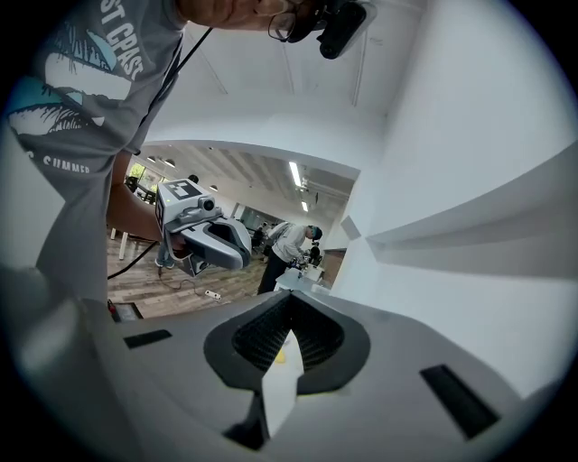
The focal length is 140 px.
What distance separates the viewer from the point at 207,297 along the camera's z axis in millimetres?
1636

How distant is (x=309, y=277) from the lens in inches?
82.16

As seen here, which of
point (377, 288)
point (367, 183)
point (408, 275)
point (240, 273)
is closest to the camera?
point (408, 275)

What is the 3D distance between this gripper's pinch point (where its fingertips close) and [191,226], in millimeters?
170

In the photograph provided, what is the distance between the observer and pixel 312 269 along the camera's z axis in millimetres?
2113

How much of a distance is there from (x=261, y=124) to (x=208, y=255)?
190.1 centimetres

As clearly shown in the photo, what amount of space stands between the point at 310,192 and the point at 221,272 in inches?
121.08

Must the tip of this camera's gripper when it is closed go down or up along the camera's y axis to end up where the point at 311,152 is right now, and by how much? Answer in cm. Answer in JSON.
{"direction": "up", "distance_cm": 82.7}

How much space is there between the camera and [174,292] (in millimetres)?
1342

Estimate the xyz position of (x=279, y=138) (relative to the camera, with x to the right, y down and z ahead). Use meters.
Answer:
(-0.130, -1.013, 1.366)

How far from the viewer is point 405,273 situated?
20.96 inches

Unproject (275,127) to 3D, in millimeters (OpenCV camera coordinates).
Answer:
(-182, -1207, 1406)

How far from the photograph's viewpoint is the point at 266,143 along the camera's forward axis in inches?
54.47

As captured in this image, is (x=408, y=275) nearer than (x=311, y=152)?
Yes

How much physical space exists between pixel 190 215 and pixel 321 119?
5.742 ft

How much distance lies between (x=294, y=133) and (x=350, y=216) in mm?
1107

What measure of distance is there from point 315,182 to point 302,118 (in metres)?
1.796

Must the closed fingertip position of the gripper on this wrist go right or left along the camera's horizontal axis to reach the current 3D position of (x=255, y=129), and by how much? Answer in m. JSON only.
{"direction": "left", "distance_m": 0.445}

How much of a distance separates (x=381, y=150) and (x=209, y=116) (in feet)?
8.703

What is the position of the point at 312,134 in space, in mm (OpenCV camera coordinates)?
(226, -1015, 1298)

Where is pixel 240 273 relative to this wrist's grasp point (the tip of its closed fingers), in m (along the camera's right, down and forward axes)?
(-1.200, 1.033, 2.962)

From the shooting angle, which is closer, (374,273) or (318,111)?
(374,273)

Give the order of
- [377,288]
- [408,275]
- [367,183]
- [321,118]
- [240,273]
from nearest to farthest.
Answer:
[408,275] → [377,288] → [367,183] → [321,118] → [240,273]

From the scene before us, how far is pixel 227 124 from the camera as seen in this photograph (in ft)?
5.242

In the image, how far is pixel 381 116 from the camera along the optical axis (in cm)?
116.9

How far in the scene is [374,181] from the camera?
104.0cm

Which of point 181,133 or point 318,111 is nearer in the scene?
point 318,111
